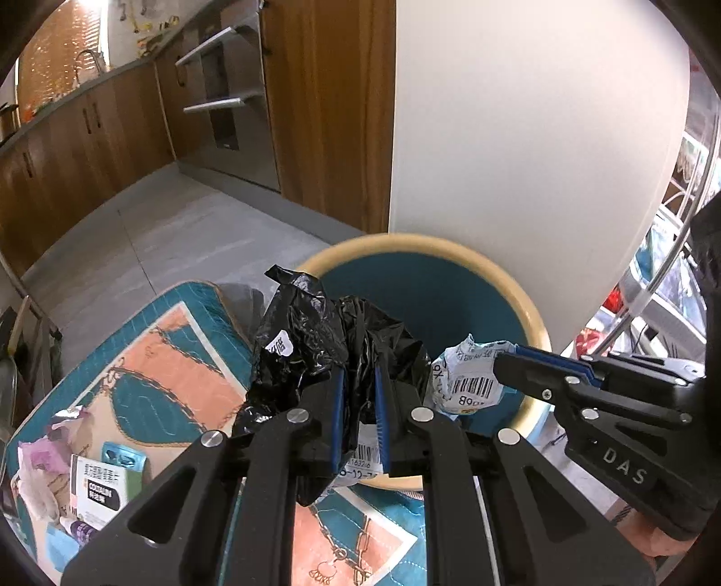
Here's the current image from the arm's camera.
Prompt: Compute the depth of the spot at pixel (x=244, y=219) in camera coordinates. [inches] No need to be exact. Digits only.
Response: 33

Prompt: Give me the depth of the round trash bin at (x=536, y=324). [inches] No need to be exact. Digits only. It may not be in the frame, in which case answer NOT_FOUND.
Response: 9

Prompt: Tell me how far into the scene the spot at pixel (x=171, y=249) sits, measured from the camera. [inches] No need to be exact. Digits only.
Response: 30

Prompt: please estimate depth for the crumpled black plastic bag at (x=325, y=343)
[inches] No need to be exact. Digits only. It may not be in the frame, in which case answer NOT_FOUND.
Response: 5

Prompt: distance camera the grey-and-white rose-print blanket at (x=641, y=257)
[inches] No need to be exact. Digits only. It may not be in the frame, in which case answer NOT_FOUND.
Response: NOT_FOUND

